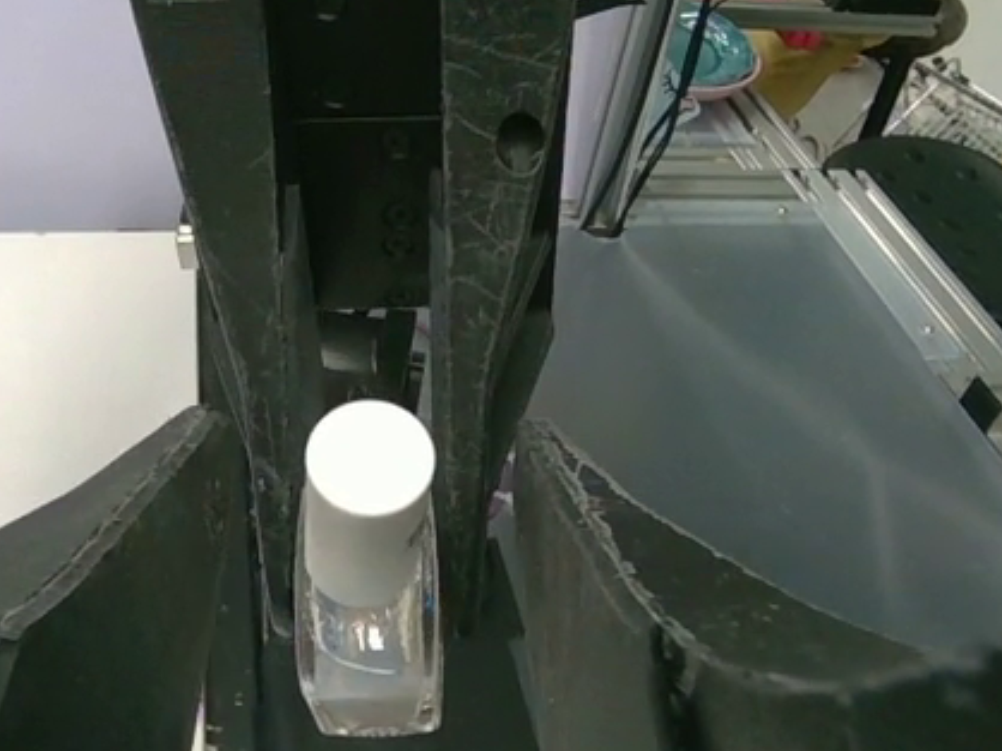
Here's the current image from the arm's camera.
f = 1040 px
Given a 1 inch finger opening, is the white cap at (x=367, y=454) too wide? Write 1 for yes and 0 for no.
0
Is the bottle more than 1.2 inches in width? Write 1 for yes and 0 for no.
0
With respect to the picture, does the bottle head down or up to reach the white cap at (x=367, y=454)?
up
